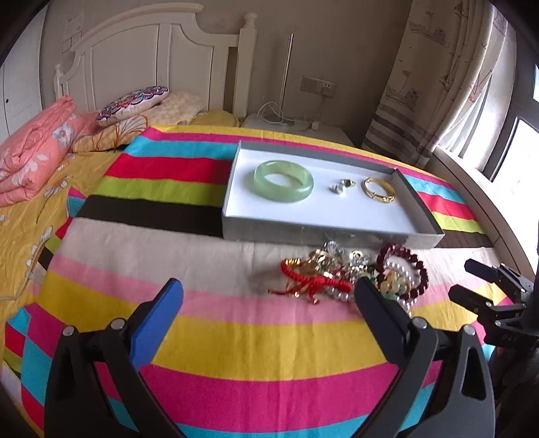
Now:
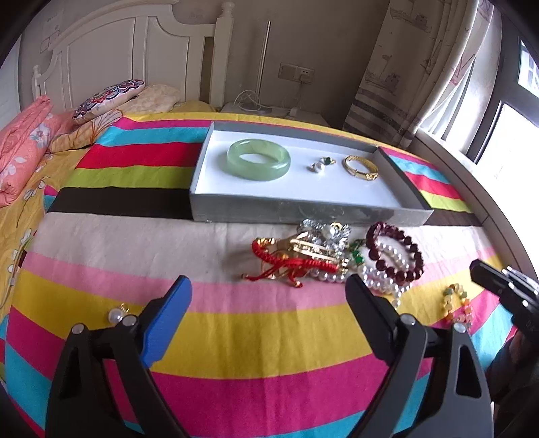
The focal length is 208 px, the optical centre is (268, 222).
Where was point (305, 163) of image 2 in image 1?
[327, 184]
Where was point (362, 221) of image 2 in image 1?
[375, 244]
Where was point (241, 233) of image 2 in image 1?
[266, 252]
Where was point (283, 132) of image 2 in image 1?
[306, 153]
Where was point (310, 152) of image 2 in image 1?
[331, 173]
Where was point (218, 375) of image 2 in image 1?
[240, 377]
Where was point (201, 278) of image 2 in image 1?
[230, 292]
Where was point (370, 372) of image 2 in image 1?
[371, 382]
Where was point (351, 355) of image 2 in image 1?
[356, 366]
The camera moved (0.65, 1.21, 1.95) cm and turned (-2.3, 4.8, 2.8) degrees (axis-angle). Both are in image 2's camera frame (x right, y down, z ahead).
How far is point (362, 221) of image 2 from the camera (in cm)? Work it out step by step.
Match in image 1: (375, 244)
Lens distortion: too large to triangulate
Depth by eye ~ 20.2 cm
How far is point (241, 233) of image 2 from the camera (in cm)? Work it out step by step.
Match in image 1: (266, 252)
Lens distortion: small
Corrected for the turn = (266, 252) rotated by (2.3, -4.8, -2.8) degrees = (250, 244)
Shift in y = 244 - 233 = 11 px
Pixels from centre = 244 - 222 = 22 px
Depth = (focal length * move down - pixels from centre * move ahead) / shift = (208 * 1.21 - 22 * 1.95) / 11 = (251.68 - 42.9) / 11 = 208.78 / 11 = 19.0 cm
